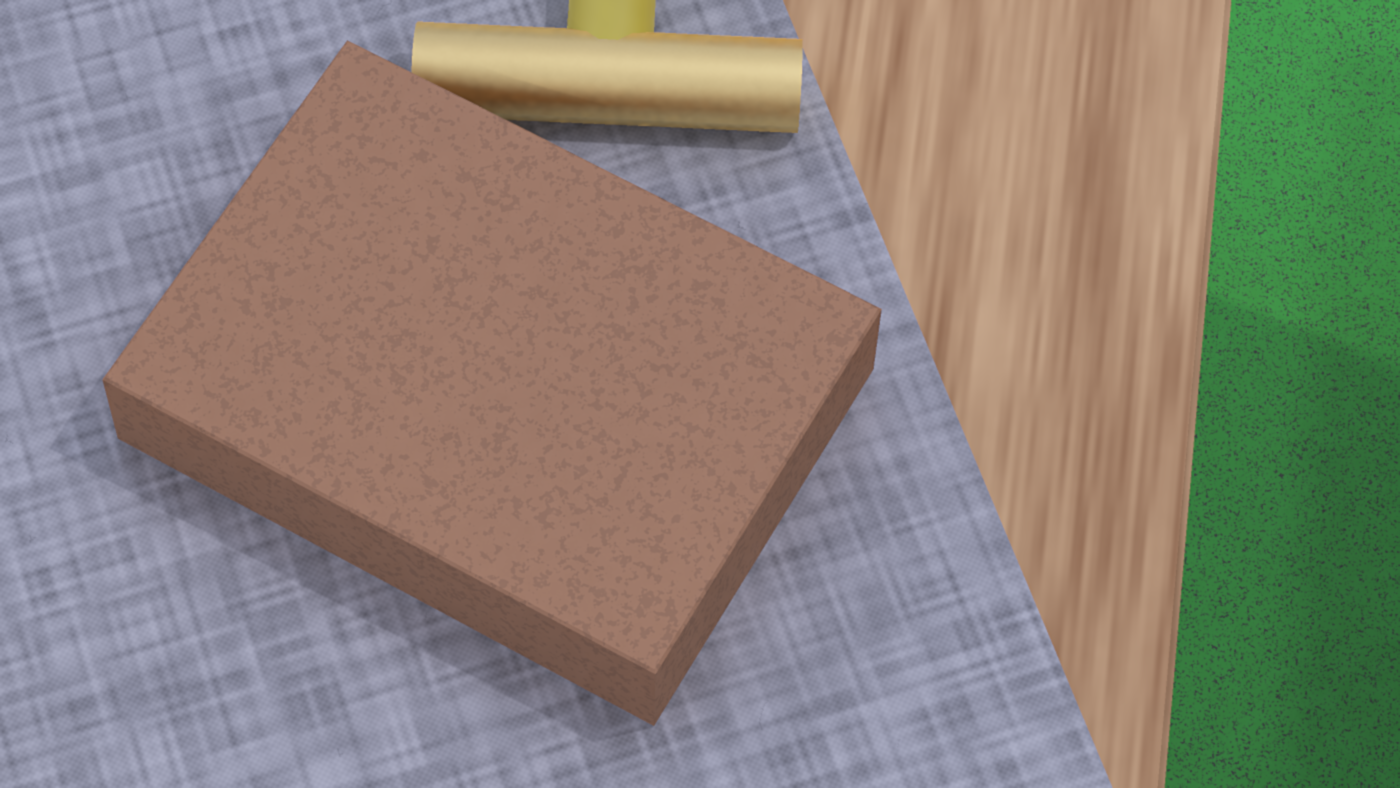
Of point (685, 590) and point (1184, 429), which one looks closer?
point (685, 590)

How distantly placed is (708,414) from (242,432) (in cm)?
12.3

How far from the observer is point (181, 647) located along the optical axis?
3.320ft

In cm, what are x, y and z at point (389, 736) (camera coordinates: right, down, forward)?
(-8.2, 9.1, 100.2)

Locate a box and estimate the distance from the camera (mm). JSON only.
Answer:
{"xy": [496, 378], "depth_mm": 1008}

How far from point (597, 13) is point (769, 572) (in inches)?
6.75

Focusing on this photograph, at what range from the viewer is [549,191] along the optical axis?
1.035 m

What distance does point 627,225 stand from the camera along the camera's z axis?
1031 millimetres

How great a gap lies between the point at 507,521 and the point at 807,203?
148 millimetres

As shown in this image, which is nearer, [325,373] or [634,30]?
[325,373]

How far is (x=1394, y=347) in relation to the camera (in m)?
1.983

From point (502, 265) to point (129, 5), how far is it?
0.159 metres

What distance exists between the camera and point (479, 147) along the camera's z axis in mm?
1041

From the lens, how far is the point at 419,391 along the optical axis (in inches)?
39.62

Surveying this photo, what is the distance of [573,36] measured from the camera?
107.2cm

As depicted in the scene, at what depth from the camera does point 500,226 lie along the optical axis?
1030 millimetres

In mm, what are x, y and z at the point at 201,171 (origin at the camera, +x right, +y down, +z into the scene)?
(-142, -63, 1078)

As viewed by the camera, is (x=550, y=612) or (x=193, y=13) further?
(x=193, y=13)
